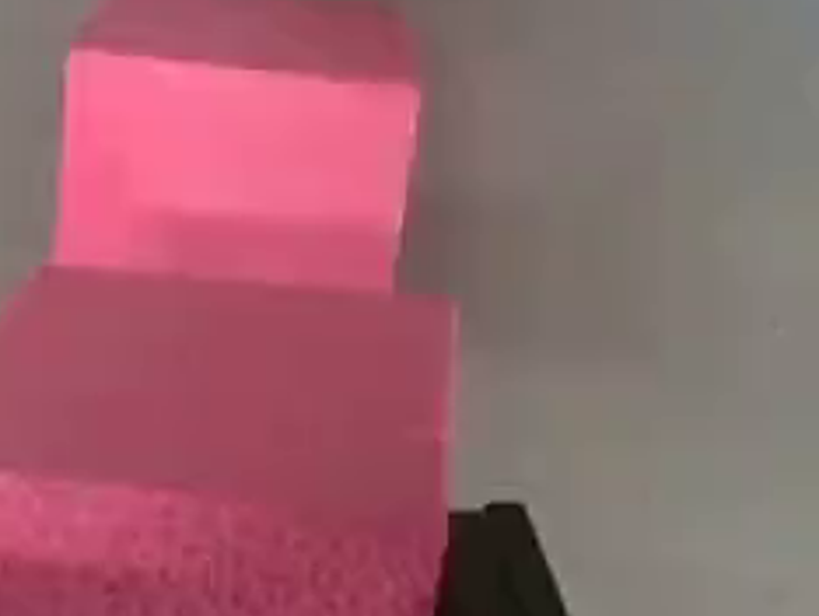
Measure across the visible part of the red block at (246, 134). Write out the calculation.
Actual size ≈ 6.1 cm
Opposite edges: (63, 119), (412, 148)
Size in pixels = sqrt((412 - 63)^2 + (148 - 119)^2) = 350 px
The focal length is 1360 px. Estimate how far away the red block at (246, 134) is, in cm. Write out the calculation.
Distance from the camera = focal length * actual size / size in pixels = 1360 * 6.1 / 350 = 23.7 cm
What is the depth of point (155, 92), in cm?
23.4
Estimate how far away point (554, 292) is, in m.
0.307
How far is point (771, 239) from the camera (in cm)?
30.2
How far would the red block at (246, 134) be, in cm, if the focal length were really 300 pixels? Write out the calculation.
Distance from the camera = focal length * actual size / size in pixels = 300 * 6.1 / 350 = 5.2 cm
